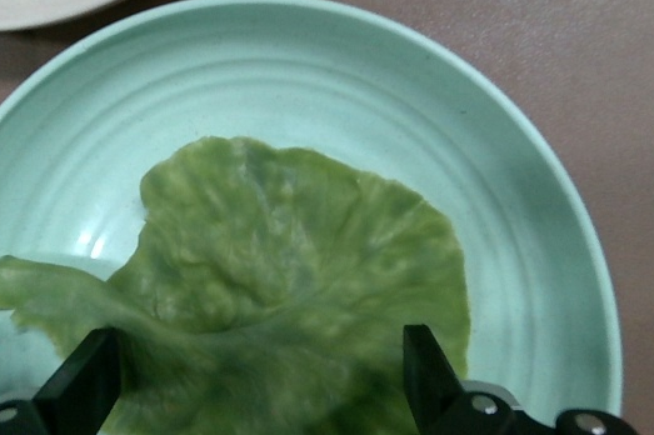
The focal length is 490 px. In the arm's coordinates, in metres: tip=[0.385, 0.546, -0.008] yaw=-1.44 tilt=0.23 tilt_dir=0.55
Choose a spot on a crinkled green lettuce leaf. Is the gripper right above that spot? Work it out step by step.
Crinkled green lettuce leaf: at (291, 294)
Where the gripper would land: (262, 333)
Gap right in the picture ≈ 0.011 m
Gap up in the picture ≈ 0.016 m
Picture right, in the arm's axes = (cos(yaw), sin(yaw)) = (cos(-1.44), sin(-1.44)) = (0.130, -0.991)
Picture up, in the arm's axes = (-sin(yaw), cos(yaw)) = (0.991, 0.130)
Move = gap right × picture right + gap up × picture up = 0.011 × (0.130, -0.991) + 0.016 × (0.991, 0.130) = (0.017, -0.009) m
Goal = tip + move = (0.385, 0.546) + (0.017, -0.009) = (0.402, 0.537) m
Length of the move = √(0.017² + (-0.009)²) = 0.019 m
Lined up (within 0.02 m)? 0.019 < 0.02, so yes
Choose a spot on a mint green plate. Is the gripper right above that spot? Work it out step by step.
Mint green plate: at (517, 218)
Where the gripper would land: (262, 333)
Gap right in the picture ≈ 0.079 m
Gap up in the picture ≈ 0.038 m
Picture right, in the arm's axes = (cos(yaw), sin(yaw)) = (cos(-1.44), sin(-1.44)) = (0.130, -0.991)
Picture up, in the arm's axes = (-sin(yaw), cos(yaw)) = (0.991, 0.130)
Move = gap right × picture right + gap up × picture up = 0.079 × (0.130, -0.991) + 0.038 × (0.991, 0.130) = (0.048, -0.073) m
Goal = tip + move = (0.385, 0.546) + (0.048, -0.073) = (0.433, 0.473) m
Length of the move = √(0.048² + (-0.073)²) = 0.087 m
Lined up (within 0.02 m)? 0.087 ≥ 0.02, so no
